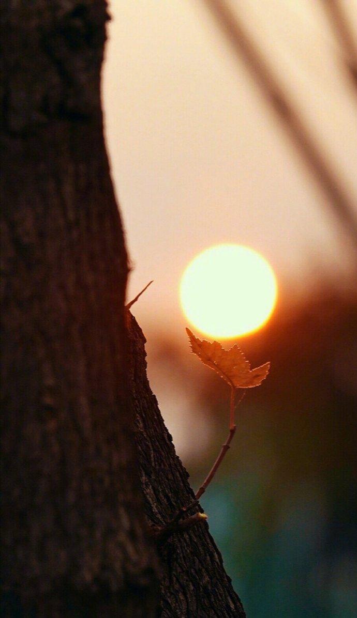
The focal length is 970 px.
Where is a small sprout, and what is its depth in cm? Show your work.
Pixel: (233, 377)
Edges: (197, 498), (233, 345)
Size in the image = √((233 − 197)² + (498 − 345)²) = 157 px
Actual size ≈ 8.5 cm
Depth = focal length × actual size / size in the image = 970 × 8.5 / 157 = 52.5 cm
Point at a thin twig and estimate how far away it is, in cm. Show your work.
Pixel: (223, 448)
Edges: (198, 498), (235, 388)
Size in the image = √((235 − 198)² + (498 − 388)²) = 116 px
Actual size ≈ 6.2 cm
Depth = focal length × actual size / size in the image = 970 × 6.2 / 116 = 51.8 cm
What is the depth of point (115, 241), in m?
0.432
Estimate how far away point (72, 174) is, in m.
0.419
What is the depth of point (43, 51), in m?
0.415
